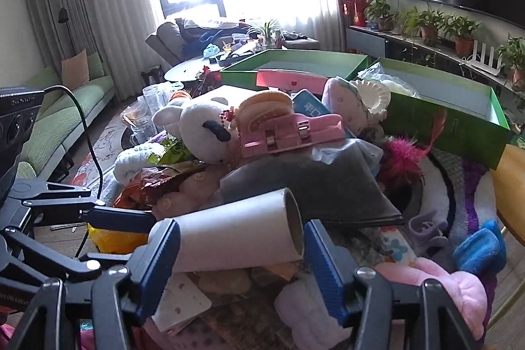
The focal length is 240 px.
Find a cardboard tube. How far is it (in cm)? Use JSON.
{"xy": [256, 231], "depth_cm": 12.6}
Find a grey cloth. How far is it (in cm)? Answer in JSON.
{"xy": [333, 186], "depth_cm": 16.1}
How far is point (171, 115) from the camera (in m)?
0.242
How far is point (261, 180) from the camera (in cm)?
17.7
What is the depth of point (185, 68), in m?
1.429
